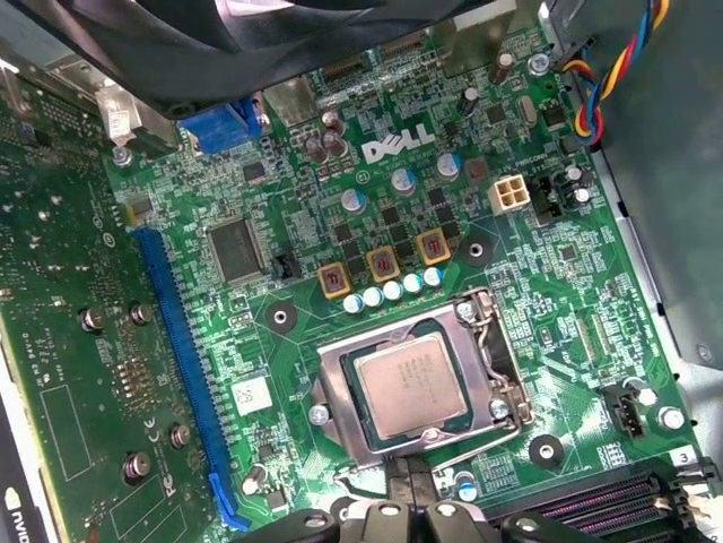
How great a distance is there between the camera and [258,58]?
11.1 cm

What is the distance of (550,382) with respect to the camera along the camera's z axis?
0.516 feet

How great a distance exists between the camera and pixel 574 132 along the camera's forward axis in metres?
0.158

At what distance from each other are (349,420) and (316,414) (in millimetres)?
12

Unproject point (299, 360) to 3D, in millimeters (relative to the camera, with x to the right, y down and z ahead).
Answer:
(-23, 31, 164)

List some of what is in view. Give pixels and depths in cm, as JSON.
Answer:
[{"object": "graphics card", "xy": [68, 341], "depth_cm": 11.1}, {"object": "cpu", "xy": [415, 388], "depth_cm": 15.5}, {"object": "green motherboard", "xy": [340, 226], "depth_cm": 16.4}]

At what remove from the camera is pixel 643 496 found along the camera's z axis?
0.487 ft

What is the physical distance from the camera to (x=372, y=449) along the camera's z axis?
0.517 feet

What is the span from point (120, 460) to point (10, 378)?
34 mm

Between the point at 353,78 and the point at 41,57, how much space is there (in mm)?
97

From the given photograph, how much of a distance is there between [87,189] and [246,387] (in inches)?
3.35

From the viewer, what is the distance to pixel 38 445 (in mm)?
95

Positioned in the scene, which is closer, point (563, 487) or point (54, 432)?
point (54, 432)

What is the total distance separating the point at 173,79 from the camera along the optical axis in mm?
102

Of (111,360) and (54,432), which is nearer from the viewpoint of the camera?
(54,432)

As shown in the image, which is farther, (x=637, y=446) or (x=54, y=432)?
(x=637, y=446)

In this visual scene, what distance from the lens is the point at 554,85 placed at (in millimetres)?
160

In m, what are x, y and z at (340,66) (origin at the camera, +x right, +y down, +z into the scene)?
(-0.008, -0.077, 0.163)
